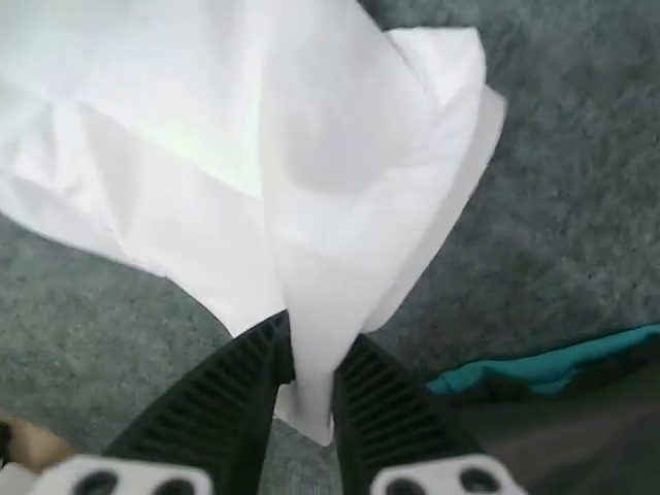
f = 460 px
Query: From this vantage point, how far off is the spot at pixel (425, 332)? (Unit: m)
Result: Depth: 0.231 m.
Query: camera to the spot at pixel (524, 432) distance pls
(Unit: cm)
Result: Around 21.6 cm.
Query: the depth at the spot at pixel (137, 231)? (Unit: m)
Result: 0.188 m from the camera.
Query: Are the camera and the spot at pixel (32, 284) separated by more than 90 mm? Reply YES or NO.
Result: YES
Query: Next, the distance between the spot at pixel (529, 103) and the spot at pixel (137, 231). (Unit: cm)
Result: Straight line: 17.0 cm.
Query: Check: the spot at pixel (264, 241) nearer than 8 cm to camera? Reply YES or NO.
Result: NO
